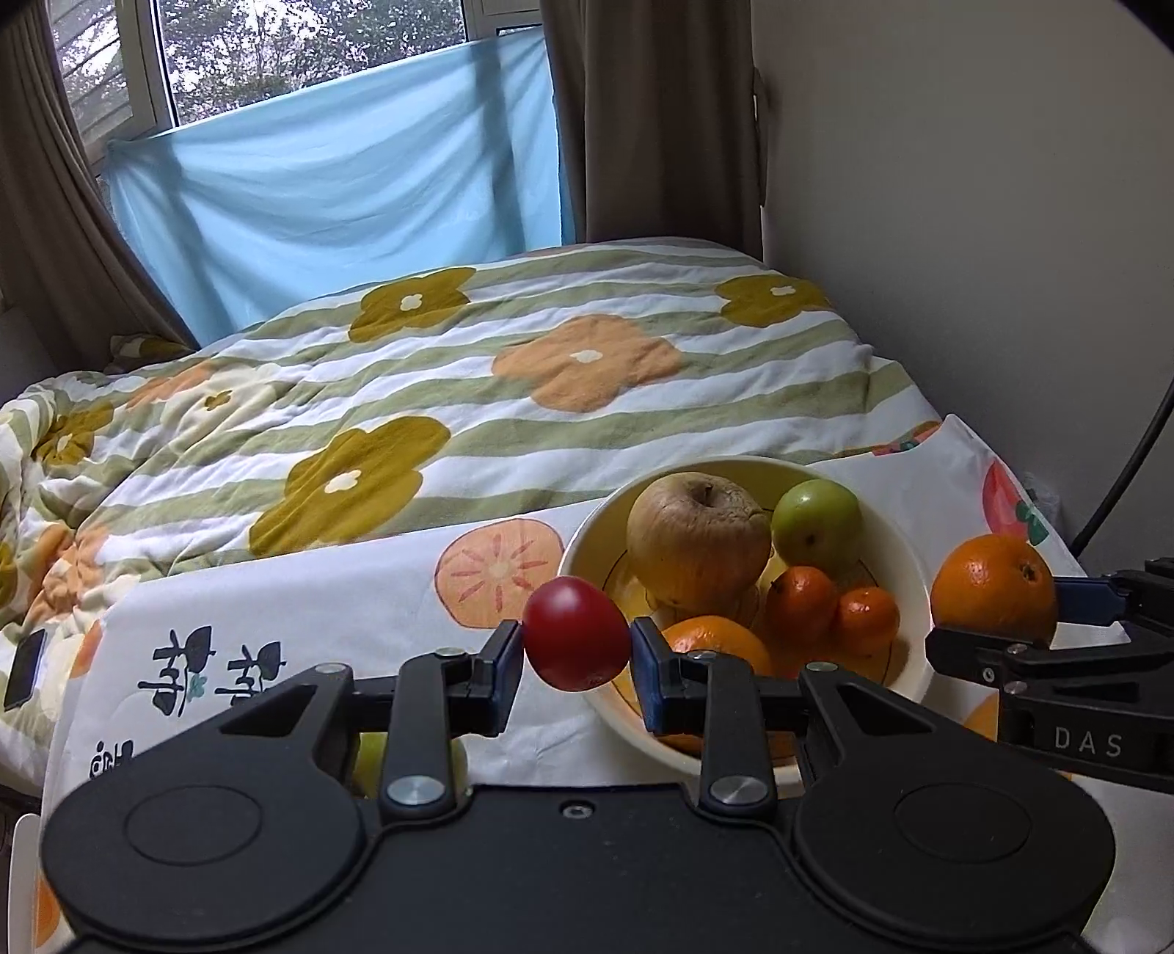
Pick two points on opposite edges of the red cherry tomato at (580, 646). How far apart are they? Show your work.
Real size ≈ 3.2 cm
Edges: (550, 581), (598, 685)
Apparent size = sqrt((598 - 550)^2 + (685 - 581)^2) = 115 px
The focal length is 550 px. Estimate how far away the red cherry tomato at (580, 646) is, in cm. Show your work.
Distance from the camera = focal length * real size / apparent size = 550 * 3.2 / 115 = 15.3 cm
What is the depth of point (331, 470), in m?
0.713
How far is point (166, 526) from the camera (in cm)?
68.7
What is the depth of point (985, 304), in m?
0.672
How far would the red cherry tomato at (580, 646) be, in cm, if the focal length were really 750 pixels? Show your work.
Distance from the camera = focal length * real size / apparent size = 750 * 3.2 / 115 = 20.9 cm
